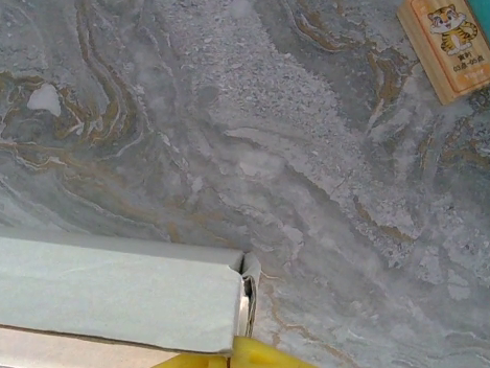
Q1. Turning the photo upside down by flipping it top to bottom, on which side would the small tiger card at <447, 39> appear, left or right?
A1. Right

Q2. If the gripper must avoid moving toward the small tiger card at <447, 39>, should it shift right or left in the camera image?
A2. Left

